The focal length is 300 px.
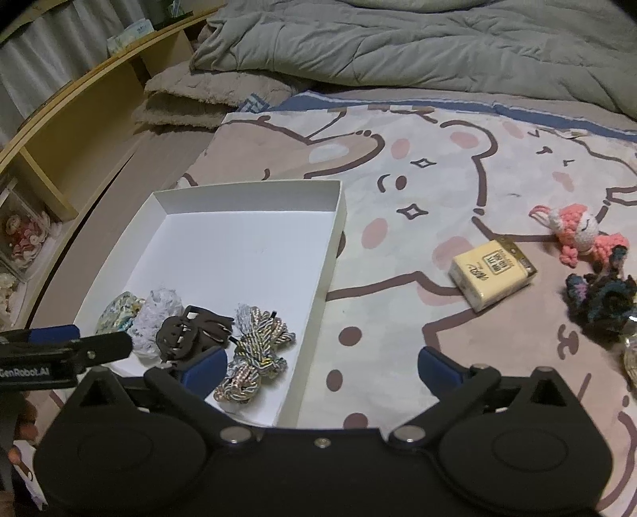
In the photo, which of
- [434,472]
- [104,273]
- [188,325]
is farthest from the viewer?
[104,273]

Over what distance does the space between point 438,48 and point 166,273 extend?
71.7 cm

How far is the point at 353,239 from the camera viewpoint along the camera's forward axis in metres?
0.336

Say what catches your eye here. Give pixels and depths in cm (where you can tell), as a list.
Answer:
- white box [332,242]: 30.4 cm
- cartoon-print cloth [430,167]: 37.1 cm
- floral pouch [118,308]: 30.9 cm
- cream packet [491,274]: 24.0 cm
- yellow wooden shelf [80,119]
- pink crochet toy [581,235]

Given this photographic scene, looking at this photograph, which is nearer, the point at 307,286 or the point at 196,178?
the point at 307,286

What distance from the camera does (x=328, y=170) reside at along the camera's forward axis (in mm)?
423

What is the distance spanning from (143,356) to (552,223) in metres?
0.471

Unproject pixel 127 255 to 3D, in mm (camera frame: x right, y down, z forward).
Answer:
(-301, -31, 378)

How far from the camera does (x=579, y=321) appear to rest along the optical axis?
0.692ft

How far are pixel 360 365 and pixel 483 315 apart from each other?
0.401ft

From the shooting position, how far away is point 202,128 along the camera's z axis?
664 mm

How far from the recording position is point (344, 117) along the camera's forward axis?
483mm

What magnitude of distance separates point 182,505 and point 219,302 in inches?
12.00

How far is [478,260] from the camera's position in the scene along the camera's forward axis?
0.251 metres

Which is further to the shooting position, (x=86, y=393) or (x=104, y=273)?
(x=104, y=273)

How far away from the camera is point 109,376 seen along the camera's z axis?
69 millimetres

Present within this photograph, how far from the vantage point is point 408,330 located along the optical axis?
0.256 m

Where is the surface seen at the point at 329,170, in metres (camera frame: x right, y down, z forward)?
(0.006, -0.156, 0.422)
